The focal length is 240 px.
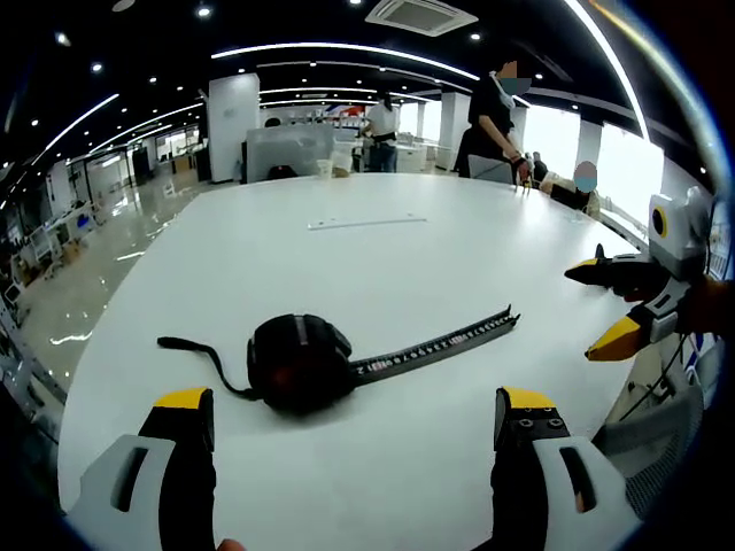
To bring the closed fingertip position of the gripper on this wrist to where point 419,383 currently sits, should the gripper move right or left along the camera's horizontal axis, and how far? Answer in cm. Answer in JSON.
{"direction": "right", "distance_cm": 5.4}

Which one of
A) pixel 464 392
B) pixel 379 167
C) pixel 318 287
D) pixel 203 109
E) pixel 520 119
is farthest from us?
pixel 520 119

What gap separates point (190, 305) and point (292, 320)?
0.238 metres

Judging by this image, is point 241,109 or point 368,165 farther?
point 241,109

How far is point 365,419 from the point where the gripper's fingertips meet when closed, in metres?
0.104

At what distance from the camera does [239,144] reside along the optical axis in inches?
144.81

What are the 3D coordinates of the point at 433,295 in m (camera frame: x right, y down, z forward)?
(0.103, 0.023, 0.343)

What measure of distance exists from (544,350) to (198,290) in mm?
524

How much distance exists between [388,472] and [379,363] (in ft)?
0.369

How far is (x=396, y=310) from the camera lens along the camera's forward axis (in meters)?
0.315

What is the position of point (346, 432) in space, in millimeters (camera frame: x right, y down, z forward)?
(-15, 134, 183)

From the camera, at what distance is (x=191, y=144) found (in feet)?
11.815

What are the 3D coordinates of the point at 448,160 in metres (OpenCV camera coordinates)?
(2.044, -2.856, 5.042)

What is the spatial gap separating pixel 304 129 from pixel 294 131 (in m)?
0.050

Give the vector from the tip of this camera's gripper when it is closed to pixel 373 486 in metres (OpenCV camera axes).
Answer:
(0.005, 0.107, 0.026)

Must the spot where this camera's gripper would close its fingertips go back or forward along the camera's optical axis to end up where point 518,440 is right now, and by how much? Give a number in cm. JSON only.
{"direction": "back", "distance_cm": 5.8}

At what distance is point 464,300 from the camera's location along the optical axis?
337mm

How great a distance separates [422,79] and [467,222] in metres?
5.773

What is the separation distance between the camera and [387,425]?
0.189m

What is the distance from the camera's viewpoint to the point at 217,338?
0.256m

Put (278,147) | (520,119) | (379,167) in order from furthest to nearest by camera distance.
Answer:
(520,119) → (379,167) → (278,147)

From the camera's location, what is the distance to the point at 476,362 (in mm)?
246

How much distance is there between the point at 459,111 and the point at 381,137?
386.1 cm

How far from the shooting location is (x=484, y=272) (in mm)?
404

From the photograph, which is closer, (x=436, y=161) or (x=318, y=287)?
(x=318, y=287)

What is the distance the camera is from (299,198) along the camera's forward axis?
716 mm

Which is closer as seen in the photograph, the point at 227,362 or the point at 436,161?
the point at 227,362
